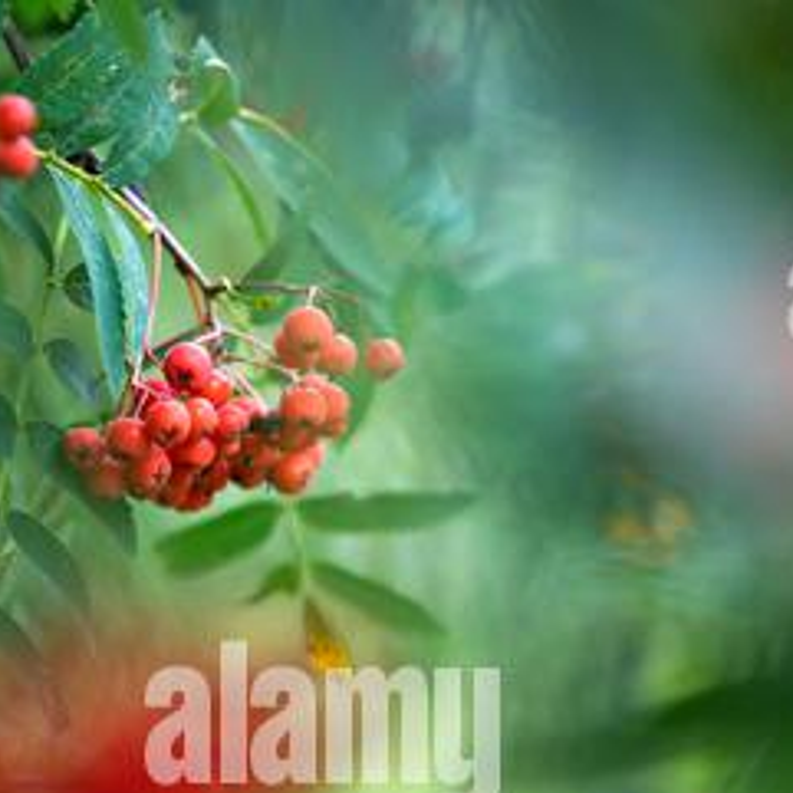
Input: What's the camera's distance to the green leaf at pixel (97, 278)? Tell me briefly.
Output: About 689 millimeters from the camera.
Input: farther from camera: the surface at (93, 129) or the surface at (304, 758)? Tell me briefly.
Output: The surface at (304, 758) is further away.
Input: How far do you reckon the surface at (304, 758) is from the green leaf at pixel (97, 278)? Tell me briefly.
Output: roughly 249 millimeters
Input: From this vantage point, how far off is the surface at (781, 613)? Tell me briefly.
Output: 785 millimeters from the camera.
